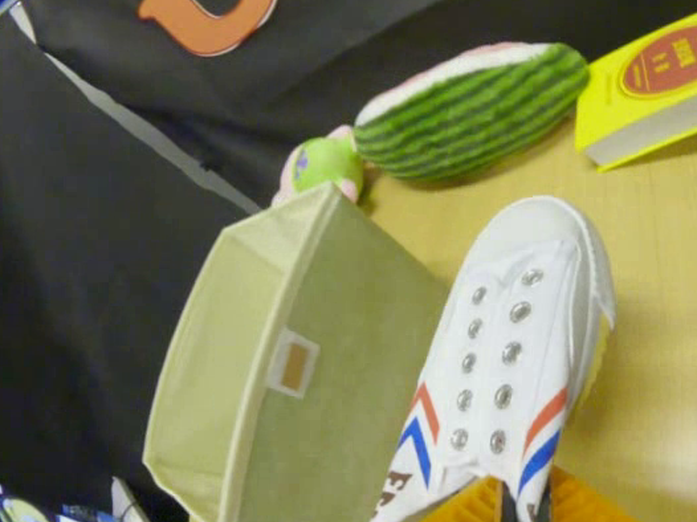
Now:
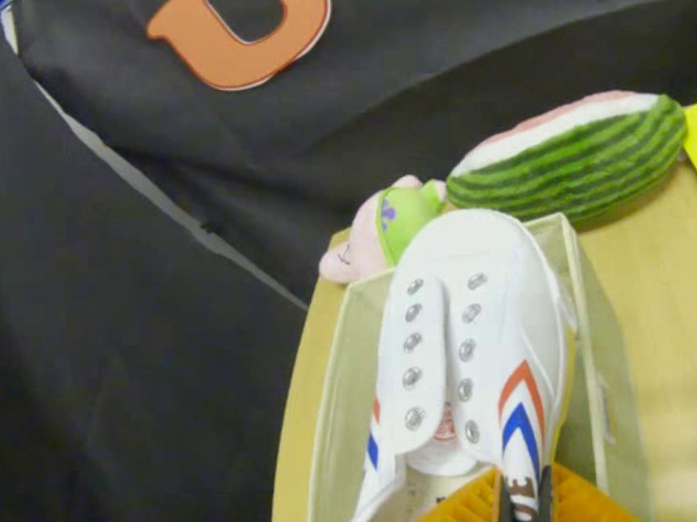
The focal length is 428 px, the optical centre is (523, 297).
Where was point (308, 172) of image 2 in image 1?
[277, 121]
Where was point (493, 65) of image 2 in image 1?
[427, 21]
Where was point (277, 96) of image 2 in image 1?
[246, 58]
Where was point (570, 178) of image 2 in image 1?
[428, 133]
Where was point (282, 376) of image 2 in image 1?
hidden
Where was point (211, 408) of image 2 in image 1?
hidden
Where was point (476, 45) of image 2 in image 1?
[409, 4]
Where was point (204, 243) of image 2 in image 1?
[199, 182]
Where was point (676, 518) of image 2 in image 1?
hidden
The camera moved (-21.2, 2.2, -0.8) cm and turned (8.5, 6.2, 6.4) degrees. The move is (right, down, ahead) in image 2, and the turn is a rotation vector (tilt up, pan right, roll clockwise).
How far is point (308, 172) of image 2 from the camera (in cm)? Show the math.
In image 1: (277, 121)
Lens distortion: too large to triangulate
Estimated depth ≈ 70.1 cm
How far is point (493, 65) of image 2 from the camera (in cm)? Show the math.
In image 1: (427, 21)
Lens distortion: too large to triangulate
Estimated depth ≈ 56.9 cm
